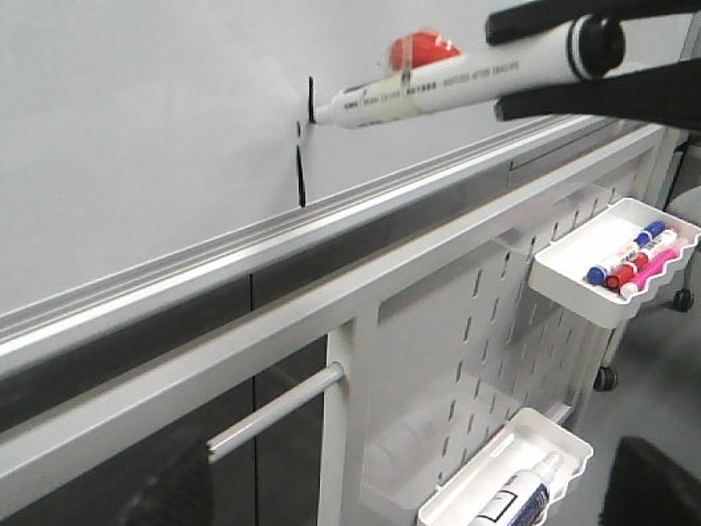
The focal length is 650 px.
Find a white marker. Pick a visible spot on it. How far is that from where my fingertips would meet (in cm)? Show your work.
Where the fingertips would meet: pixel (412, 478), depth ~ 11.6 cm
White marker: pixel (583, 49), depth ~ 17.2 cm
Forward = object depth - fingertip depth = 17.2 - 11.6 = 5.6 cm
Right of the fingertips ~ 4.4 cm
Down from the fingertips ~ -9.6 cm
Straight-line distance = sqrt(forward**2 + right**2 + down**2) = sqrt(5.6**2 + 4.4**2 + (-9.6)**2) = 12.0 cm
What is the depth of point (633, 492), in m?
0.103
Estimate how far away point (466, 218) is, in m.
0.421
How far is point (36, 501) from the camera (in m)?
0.240
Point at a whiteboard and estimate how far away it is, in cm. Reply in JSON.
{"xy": [144, 118], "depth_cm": 21.0}
